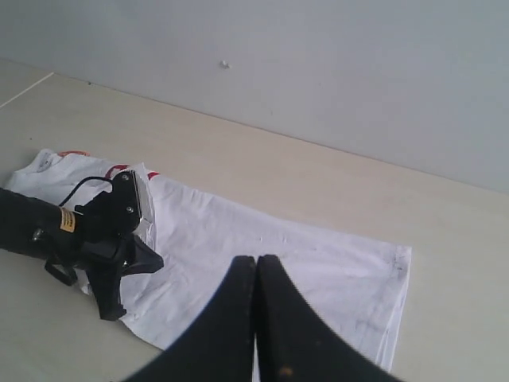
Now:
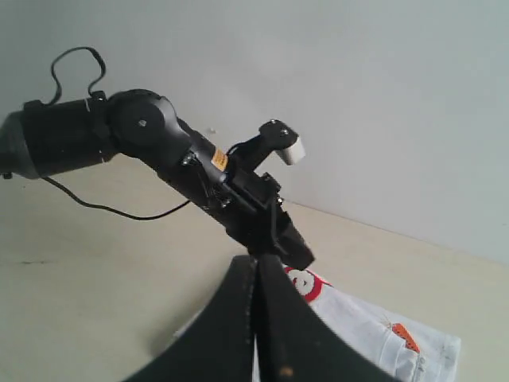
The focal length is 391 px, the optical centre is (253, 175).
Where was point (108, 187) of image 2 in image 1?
[112, 137]
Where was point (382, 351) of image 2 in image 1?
[419, 321]
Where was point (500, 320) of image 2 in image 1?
out of view
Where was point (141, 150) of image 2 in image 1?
moved
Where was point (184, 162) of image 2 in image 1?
moved
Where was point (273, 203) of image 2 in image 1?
moved
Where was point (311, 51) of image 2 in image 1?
out of view
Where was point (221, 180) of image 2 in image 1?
moved
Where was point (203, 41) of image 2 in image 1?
out of view
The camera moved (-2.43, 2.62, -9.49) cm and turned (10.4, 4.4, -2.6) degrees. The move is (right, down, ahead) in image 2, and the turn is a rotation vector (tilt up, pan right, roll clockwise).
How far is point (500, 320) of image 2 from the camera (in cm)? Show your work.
In image 1: out of view, so can't triangulate
Depth by eye: about 57.8 cm
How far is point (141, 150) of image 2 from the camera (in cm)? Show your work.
In image 1: it moved, so can't triangulate
Depth by eye: about 37.9 cm
